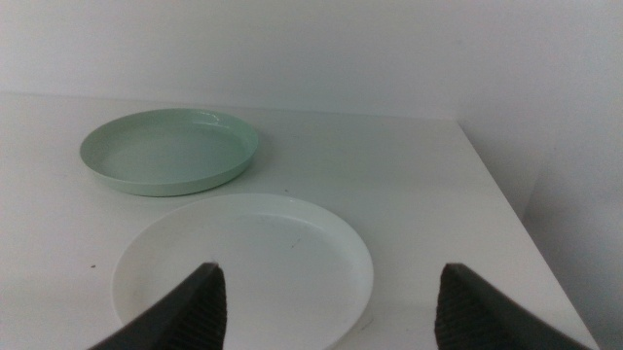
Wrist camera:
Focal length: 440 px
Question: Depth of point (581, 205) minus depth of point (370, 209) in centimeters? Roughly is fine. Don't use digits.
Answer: fourteen centimetres

